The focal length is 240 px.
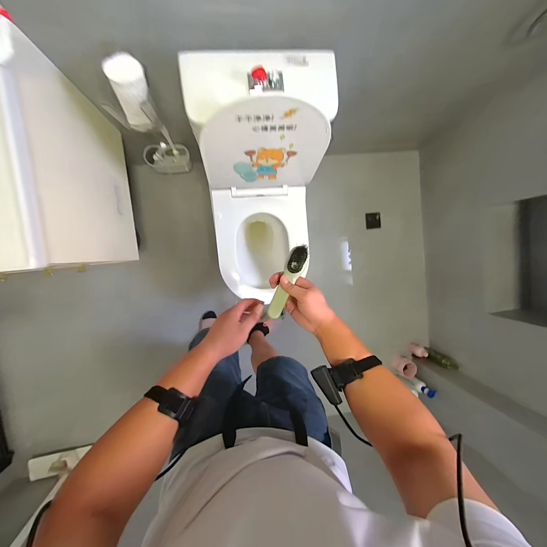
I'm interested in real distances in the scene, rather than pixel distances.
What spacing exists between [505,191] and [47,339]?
2.478 m

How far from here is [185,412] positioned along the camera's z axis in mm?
401

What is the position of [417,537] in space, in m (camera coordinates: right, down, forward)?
(0.132, 0.242, 0.222)

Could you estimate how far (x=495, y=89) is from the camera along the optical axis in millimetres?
1157

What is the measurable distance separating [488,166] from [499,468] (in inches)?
56.34

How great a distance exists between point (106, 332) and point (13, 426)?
61.6cm

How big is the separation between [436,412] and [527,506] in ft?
1.509

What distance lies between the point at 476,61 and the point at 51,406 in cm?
275.3

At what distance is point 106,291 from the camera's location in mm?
1380

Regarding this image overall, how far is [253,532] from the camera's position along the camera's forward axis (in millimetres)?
227

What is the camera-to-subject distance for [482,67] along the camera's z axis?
113.5cm

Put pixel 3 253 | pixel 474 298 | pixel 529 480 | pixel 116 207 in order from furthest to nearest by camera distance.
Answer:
pixel 474 298
pixel 529 480
pixel 116 207
pixel 3 253

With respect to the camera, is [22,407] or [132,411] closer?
[132,411]

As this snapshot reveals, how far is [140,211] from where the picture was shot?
4.569 ft

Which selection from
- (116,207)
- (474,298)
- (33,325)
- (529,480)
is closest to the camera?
(116,207)

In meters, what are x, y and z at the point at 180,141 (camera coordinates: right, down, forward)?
(-0.406, -0.579, 1.064)

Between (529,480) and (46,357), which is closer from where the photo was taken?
(529,480)

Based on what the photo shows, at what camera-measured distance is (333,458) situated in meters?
0.491

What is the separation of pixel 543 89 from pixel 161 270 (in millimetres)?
2062

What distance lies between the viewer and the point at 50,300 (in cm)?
127.4

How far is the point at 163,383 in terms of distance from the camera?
0.399 m

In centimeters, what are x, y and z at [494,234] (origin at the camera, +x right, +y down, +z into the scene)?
(116.2, -20.7, 127.6)

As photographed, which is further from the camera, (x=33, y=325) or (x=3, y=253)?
(x=33, y=325)
